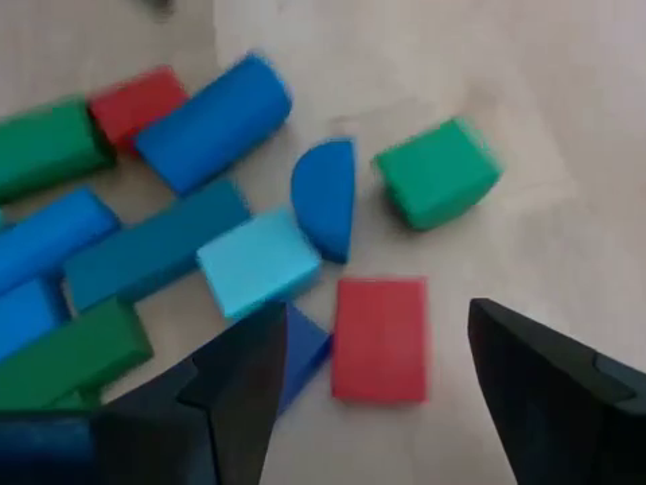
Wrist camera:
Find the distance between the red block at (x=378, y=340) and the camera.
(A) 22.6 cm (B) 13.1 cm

B

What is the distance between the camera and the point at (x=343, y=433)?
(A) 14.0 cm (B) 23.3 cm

A

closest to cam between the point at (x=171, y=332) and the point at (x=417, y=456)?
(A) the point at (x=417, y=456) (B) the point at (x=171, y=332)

A

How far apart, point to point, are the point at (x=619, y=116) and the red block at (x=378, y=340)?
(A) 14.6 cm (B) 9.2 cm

A

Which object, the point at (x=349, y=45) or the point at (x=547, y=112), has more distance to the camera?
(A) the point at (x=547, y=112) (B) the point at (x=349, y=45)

B

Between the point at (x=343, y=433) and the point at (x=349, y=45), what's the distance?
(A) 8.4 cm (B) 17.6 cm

B

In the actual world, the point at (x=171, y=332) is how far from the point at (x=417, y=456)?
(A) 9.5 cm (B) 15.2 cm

A

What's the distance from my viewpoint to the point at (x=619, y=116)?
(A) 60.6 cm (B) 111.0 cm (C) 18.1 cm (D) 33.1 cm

C

